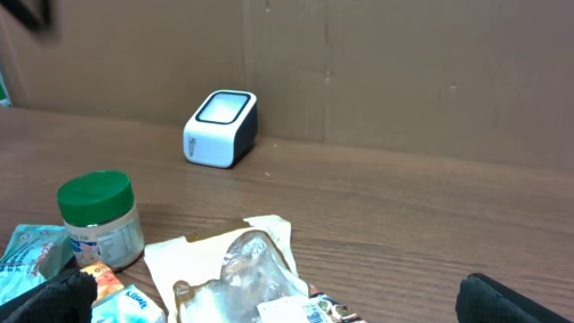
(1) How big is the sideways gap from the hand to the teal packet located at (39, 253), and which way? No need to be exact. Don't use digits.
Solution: twenty-three centimetres to the left
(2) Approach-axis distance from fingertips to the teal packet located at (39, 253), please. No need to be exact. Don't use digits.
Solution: twenty centimetres
